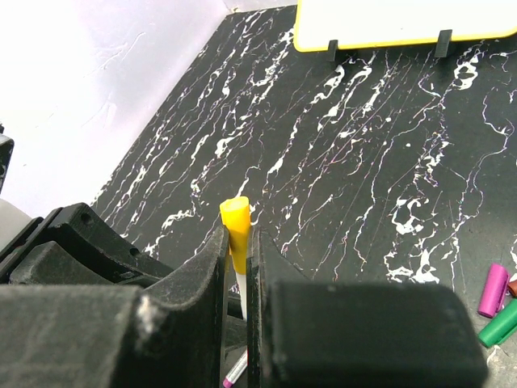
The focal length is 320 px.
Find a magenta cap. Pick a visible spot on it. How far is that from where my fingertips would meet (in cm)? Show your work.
Where the fingertips would meet: pixel (241, 232), depth ≈ 14.9 cm
Magenta cap: pixel (490, 303), depth ≈ 24.8 cm
Ahead = object depth - fingertip depth = 24.8 - 14.9 = 9.9 cm
Right of the fingertips ≈ 19.1 cm
Down from the fingertips ≈ 6.7 cm
Distance = √(ahead² + right² + down²) = √(9.9² + 19.1² + 6.7²) = 22.5 cm
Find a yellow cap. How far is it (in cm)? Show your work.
Pixel: (236, 216)
Opposite edges: (233, 199), (245, 272)
Size in the image = √((245 - 233)² + (272 - 199)²) = 74 px
Real size ≈ 3.3 cm
Depth = focal length · real size / size in the image = 320 · 3.3 / 74 = 14.3 cm
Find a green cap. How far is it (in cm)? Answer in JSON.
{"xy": [502, 326], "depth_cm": 23.8}
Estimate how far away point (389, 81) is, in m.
0.42
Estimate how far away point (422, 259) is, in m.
0.30
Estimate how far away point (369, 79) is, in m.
0.44
